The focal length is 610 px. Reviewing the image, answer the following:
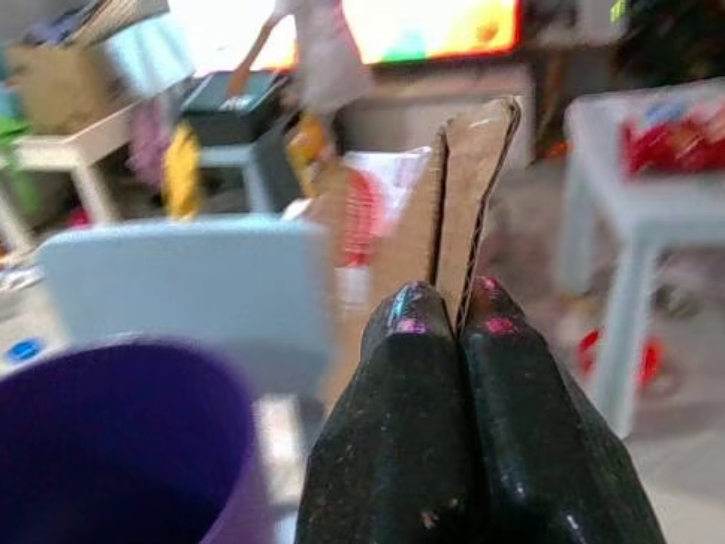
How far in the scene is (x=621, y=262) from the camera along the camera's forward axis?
2.869ft

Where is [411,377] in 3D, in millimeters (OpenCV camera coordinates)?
(5, 11, 66)

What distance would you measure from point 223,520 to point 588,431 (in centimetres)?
32.4

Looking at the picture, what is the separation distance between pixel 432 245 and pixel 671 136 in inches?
34.62

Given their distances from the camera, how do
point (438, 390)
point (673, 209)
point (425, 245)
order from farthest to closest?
point (673, 209)
point (425, 245)
point (438, 390)

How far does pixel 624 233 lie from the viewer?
84.7cm

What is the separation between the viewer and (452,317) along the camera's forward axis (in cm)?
8.8

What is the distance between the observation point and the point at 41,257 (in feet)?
2.072

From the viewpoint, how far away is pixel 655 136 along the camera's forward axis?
0.858 m

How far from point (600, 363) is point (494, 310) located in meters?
0.975

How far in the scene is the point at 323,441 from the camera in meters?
0.064

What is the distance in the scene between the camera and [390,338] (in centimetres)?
7.2

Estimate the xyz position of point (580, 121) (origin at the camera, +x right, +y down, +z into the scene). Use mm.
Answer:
(406, -279, 1104)

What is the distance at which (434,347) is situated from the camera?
0.234 feet

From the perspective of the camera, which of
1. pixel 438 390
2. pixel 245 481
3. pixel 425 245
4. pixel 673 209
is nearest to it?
pixel 438 390

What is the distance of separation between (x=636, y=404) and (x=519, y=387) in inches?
46.11

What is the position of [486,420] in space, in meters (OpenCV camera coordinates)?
(0.013, 0.016, 0.063)

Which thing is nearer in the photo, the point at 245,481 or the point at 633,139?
the point at 245,481

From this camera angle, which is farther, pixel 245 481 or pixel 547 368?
pixel 245 481

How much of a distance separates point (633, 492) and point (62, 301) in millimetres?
678

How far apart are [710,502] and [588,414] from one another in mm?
1053

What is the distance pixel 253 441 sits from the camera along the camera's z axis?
0.395 meters
